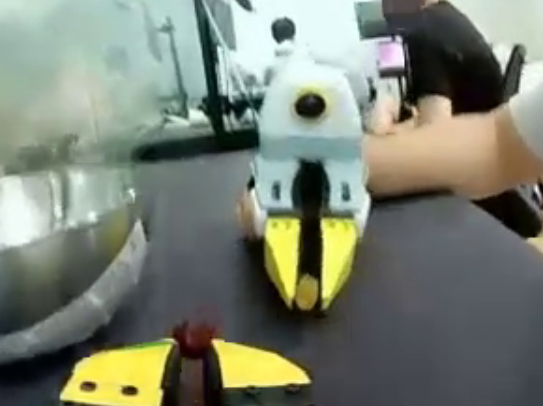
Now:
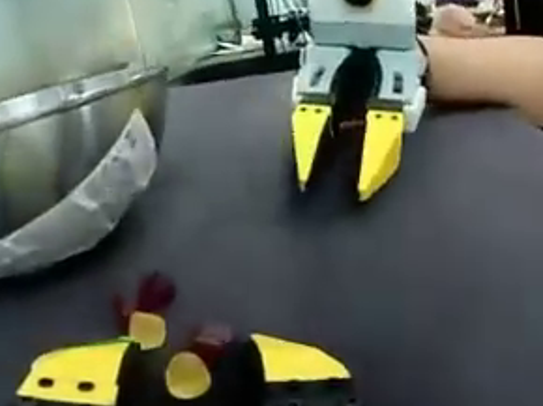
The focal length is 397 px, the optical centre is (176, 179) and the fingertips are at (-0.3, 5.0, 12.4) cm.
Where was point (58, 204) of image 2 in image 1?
[72, 302]
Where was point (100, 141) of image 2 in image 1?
[103, 246]
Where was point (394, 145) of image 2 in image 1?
[348, 252]
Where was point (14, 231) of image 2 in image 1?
[32, 324]
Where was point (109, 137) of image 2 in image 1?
[114, 244]
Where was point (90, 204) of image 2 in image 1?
[97, 301]
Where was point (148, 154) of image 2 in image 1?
[142, 254]
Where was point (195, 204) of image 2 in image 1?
[168, 291]
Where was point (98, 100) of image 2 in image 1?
[103, 216]
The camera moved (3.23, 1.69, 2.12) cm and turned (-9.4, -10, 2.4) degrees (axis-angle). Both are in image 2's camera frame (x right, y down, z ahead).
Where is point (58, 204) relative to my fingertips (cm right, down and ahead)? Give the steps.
Same point in image 1: (72, 302)
Lens distortion: small
With the camera's turn undone = (72, 302) rotated by (9.4, 10, -2.4) degrees = (150, 233)
Disparity in x = 150 - 58 = 92 px
Pixels from centre = 150 - 176 = -26 px
Depth = (focal length · move right - pixels from centre · move ahead) / disparity = (397 · 3.23 - (-26) · 2.12) / 92 = (1282.31 - (-55.12)) / 92 = 1337.43 / 92 = 14.5 cm
Right of the camera ≈ -4.5 cm
Down from the camera ≈ 1.0 cm
Offset = (right, down, depth) - fingertips = (-4.5, 1.0, 14.5) - (-0.3, 5.0, 12.4) = (-4.2, -4.0, 2.1) cm
Between the fingers? no
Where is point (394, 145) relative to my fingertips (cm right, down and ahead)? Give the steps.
Same point in image 1: (348, 252)
Lens distortion: too large to triangulate
Depth by eye ≈ 18.4 cm
Right of the camera ≈ 11.3 cm
Down from the camera ≈ -1.8 cm
Offset = (right, down, depth) - fingertips = (11.3, -1.8, 18.4) - (-0.3, 5.0, 12.4) = (11.6, -6.8, 6.0) cm
Between the fingers? no
